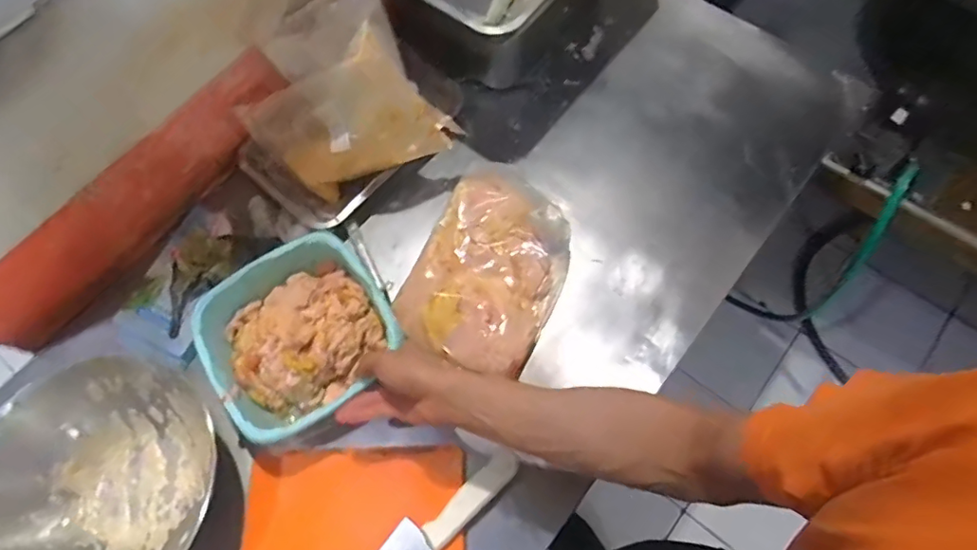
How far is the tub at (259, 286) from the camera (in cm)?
64.4
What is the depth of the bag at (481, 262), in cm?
70.8
